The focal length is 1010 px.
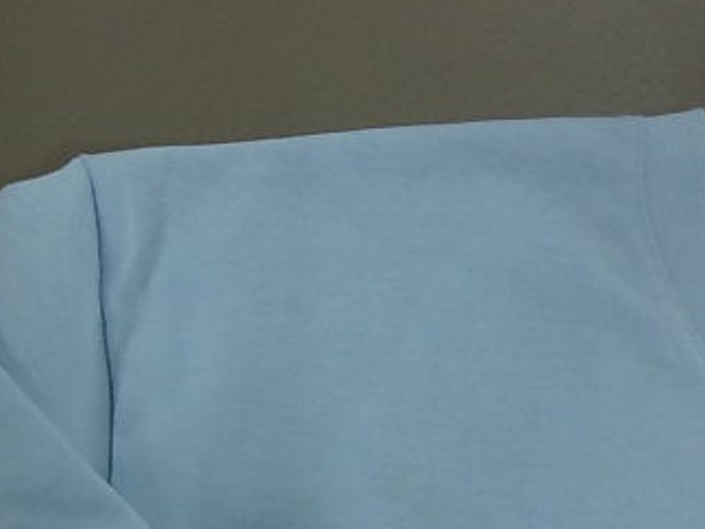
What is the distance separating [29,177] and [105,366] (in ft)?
0.18

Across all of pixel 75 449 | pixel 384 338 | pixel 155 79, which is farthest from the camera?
pixel 155 79

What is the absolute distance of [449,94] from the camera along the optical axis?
0.914ft

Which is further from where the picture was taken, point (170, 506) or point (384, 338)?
point (384, 338)

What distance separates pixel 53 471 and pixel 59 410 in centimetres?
1.6

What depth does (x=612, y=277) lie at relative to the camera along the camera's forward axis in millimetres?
260

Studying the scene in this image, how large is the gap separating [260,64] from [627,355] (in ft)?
0.39

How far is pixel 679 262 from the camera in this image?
265mm

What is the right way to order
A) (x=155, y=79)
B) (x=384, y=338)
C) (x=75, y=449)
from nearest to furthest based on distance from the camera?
(x=75, y=449), (x=384, y=338), (x=155, y=79)

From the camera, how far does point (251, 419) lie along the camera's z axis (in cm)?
22.5

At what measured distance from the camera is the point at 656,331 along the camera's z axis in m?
0.26

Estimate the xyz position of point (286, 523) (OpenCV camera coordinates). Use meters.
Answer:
(-0.014, 0.056, 0.216)

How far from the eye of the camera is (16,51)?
259mm

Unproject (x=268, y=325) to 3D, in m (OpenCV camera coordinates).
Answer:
(-0.020, 0.014, 0.236)

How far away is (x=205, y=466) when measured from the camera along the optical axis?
0.22 metres

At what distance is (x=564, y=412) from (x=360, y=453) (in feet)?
0.16

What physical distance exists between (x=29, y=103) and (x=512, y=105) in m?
0.13

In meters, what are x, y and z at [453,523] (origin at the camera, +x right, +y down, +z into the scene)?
(0.022, 0.057, 0.223)

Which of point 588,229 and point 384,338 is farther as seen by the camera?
point 588,229

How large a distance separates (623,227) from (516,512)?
0.268ft

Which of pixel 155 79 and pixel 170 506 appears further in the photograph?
pixel 155 79

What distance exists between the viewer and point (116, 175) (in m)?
0.24

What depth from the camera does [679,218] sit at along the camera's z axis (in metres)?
0.27
